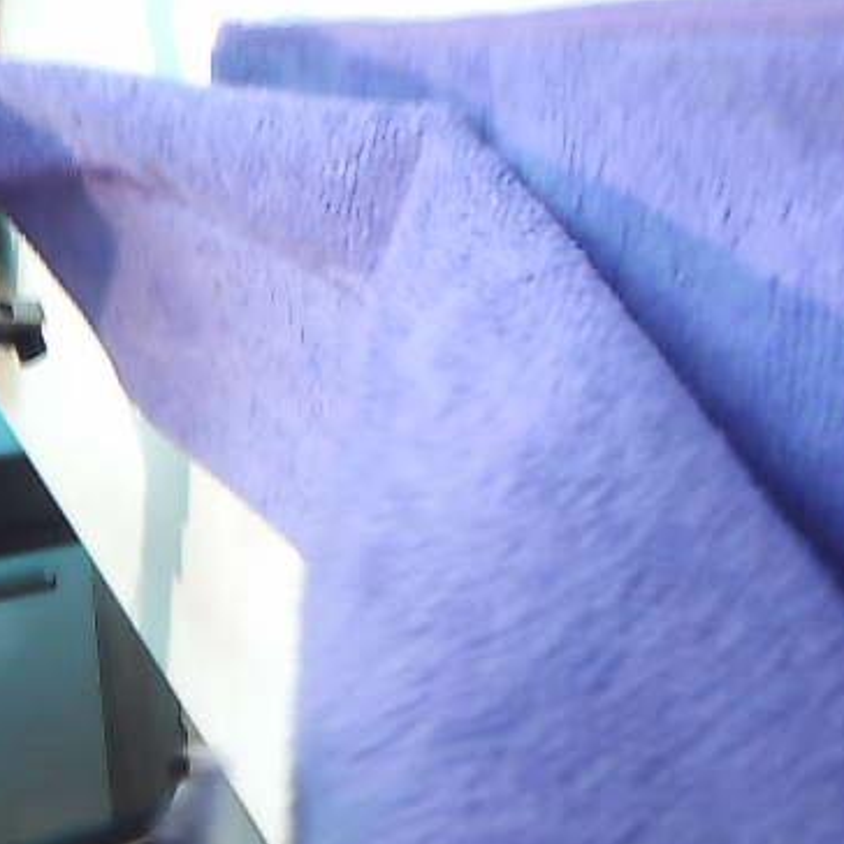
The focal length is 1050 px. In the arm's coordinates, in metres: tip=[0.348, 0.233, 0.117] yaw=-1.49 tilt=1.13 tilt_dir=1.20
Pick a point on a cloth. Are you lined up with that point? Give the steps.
Cloth: pixel (699, 499)
Where the gripper would land, going straight down: (621, 695)
Offset right in the picture ~ -0.014 m (as if seen from straight overhead; perspective puts the point's pixel right of the landing spot)
Offset up in the picture ~ 0.015 m
Picture right, in the arm's axes = (cos(yaw), sin(yaw)) = (cos(-1.49), sin(-1.49)) = (0.081, -0.997)
Picture up, in the arm's axes = (-sin(yaw), cos(yaw)) = (0.997, 0.081)
Move = offset right * picture right + offset up * picture up = -0.014 * (0.081, -0.997) + 0.015 * (0.997, 0.081) = (0.014, 0.015) m
New position = tip + move = (0.348, 0.233) + (0.014, 0.015) = (0.362, 0.248) m
Distance to move = sqrt(0.014**2 + 0.015**2) = 0.021 m
Lined up (within 0.02 m)? 0.021 >= 0.02, so no
